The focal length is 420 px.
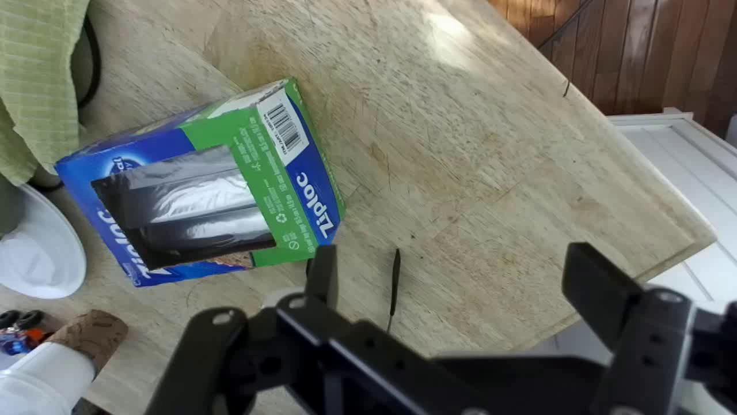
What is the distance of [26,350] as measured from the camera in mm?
545

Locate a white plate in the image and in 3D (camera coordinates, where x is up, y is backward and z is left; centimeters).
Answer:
[63,253], at (-4.8, -47.1, 34.3)

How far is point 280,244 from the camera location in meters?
0.33

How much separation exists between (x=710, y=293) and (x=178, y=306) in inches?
26.28

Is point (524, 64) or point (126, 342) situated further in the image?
point (126, 342)

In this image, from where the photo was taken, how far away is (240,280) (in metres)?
0.47

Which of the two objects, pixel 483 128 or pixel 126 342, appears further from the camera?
pixel 126 342

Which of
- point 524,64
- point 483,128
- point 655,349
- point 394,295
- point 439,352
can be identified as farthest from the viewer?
point 439,352

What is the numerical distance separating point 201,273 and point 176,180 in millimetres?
89

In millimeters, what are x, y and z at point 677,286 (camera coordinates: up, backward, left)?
(-100, -557, -403)

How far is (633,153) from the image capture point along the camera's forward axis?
326mm

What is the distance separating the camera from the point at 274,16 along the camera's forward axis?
0.33 meters

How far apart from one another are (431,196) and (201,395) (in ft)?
1.01

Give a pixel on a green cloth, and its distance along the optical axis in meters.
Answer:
[40, 75], 0.349 meters

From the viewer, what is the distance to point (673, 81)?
1.13m

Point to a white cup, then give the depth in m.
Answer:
(57,368), 0.467 m

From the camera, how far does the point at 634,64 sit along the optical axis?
1124 millimetres

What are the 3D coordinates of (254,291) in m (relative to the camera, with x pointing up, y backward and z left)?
(-0.092, -0.479, 0.132)

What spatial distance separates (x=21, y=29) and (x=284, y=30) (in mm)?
205

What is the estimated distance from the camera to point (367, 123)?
0.35 meters
